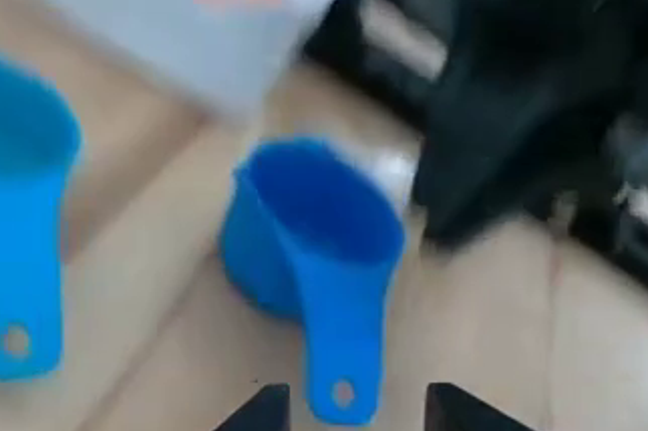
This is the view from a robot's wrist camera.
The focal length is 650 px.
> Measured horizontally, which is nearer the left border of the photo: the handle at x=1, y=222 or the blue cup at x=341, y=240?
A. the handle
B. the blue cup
A. the handle
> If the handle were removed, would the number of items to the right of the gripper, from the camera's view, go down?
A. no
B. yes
A. no
